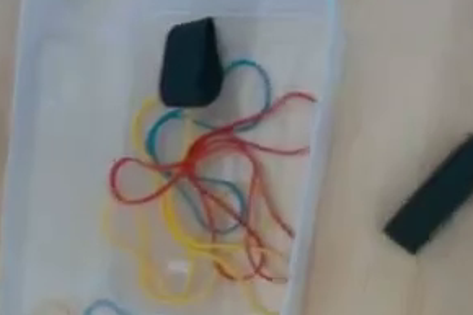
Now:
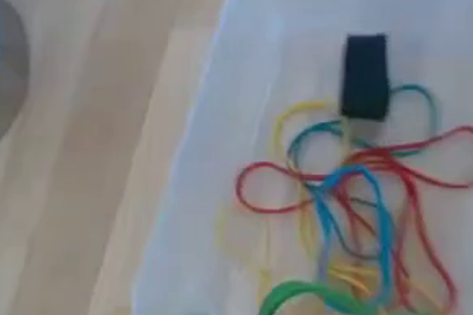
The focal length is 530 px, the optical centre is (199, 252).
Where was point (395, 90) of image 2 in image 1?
[227, 69]
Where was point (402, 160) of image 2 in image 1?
[242, 135]
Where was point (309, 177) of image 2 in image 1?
[164, 165]
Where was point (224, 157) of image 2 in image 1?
[99, 157]
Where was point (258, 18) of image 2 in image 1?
[108, 21]
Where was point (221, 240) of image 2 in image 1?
[107, 232]
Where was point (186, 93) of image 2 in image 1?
[62, 103]
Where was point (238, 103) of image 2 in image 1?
[103, 105]
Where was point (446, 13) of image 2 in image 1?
out of view
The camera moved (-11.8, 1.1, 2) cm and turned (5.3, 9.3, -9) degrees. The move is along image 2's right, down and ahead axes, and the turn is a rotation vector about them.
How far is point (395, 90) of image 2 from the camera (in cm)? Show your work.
Same point in image 1: (227, 69)
Lens distortion: small
With the camera's turn undone = (227, 69) rotated by (-5.3, -9.3, 9) degrees = (165, 122)
Shift in x = 165 - 395 = -230 px
Pixels from centre = 165 - 199 = -34 px
Depth = (focal length * move right - pixels from centre * move ahead) / shift = (530 * (-11.8) - (-34) * 2) / (-230) = (-6254 - (-68)) / (-230) = -6186 / (-230) = 26.9 cm
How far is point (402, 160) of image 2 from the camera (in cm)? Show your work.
Same point in image 1: (242, 135)
Lens distortion: small
With the camera's turn undone = (242, 135) rotated by (-5.3, -9.3, 9) degrees = (170, 187)
Shift in x = 170 - 402 = -232 px
Pixels from centre = 170 - 199 = -29 px
Depth = (focal length * move right - pixels from centre * move ahead) / shift = (530 * (-11.8) - (-29) * 2) / (-232) = (-6254 - (-58)) / (-232) = -6196 / (-232) = 26.7 cm
